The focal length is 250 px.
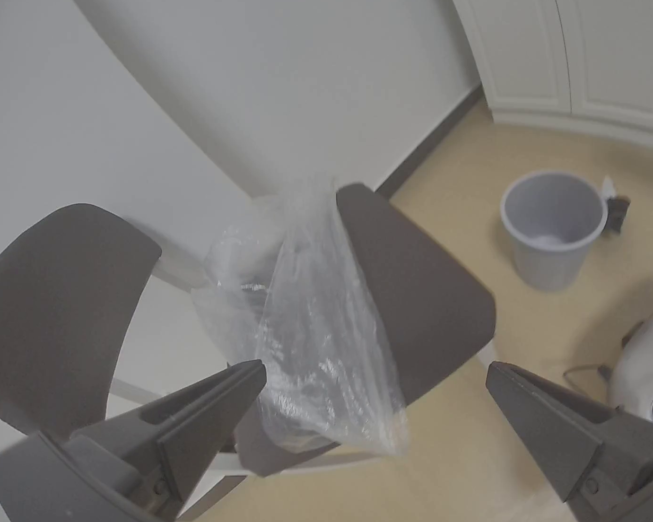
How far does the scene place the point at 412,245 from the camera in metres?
0.285

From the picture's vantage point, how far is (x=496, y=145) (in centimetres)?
84.5

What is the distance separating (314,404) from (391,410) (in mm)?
61

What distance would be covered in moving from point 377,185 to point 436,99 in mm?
544

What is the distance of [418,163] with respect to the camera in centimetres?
106.0

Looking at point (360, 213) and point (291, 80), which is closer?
point (360, 213)

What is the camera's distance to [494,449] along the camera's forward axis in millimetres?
384

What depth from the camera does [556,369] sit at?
1.242ft

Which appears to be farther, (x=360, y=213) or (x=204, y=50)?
(x=204, y=50)

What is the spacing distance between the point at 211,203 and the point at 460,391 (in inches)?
28.23

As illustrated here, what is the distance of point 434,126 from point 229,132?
0.932 m

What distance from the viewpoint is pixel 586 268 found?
0.421 m

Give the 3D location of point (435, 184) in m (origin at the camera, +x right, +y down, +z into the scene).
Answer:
(0.462, -0.330, 0.952)

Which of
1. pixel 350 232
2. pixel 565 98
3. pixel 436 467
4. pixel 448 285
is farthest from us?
pixel 565 98

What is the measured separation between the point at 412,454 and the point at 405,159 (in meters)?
1.099

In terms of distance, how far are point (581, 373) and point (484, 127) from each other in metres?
1.151

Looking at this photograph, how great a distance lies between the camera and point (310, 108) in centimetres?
75.0

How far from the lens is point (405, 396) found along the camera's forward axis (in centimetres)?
19.9

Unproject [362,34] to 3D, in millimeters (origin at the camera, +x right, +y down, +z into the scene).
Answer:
(98, -839, 687)

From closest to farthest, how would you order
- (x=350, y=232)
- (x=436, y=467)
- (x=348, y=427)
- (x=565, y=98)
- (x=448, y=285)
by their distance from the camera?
(x=348, y=427), (x=448, y=285), (x=350, y=232), (x=436, y=467), (x=565, y=98)

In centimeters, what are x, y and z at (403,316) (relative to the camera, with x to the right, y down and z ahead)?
(7.7, 5.8, 24.0)

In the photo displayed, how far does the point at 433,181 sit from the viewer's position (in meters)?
0.966

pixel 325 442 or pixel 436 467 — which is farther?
pixel 436 467
